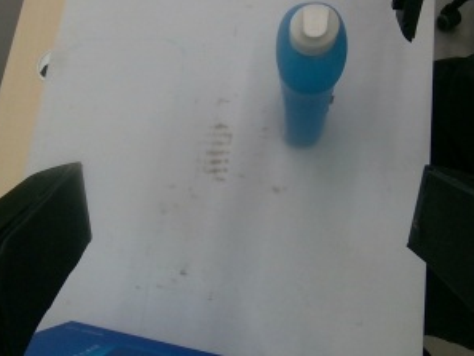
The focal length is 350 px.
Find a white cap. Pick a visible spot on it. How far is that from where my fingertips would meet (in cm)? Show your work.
Where the fingertips would meet: pixel (243, 187), depth ~ 11.4 cm
White cap: pixel (316, 24), depth ~ 22.5 cm
Forward = object depth - fingertip depth = 22.5 - 11.4 = 11.1 cm
Right of the fingertips ~ 5.7 cm
Down from the fingertips ~ -9.9 cm
Straight-line distance = sqrt(forward**2 + right**2 + down**2) = sqrt(11.1**2 + 5.7**2 + (-9.9)**2) = 15.9 cm
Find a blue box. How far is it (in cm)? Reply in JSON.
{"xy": [74, 339], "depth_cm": 35.9}
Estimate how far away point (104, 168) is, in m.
0.45
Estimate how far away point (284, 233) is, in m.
0.39
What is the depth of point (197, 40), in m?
0.46
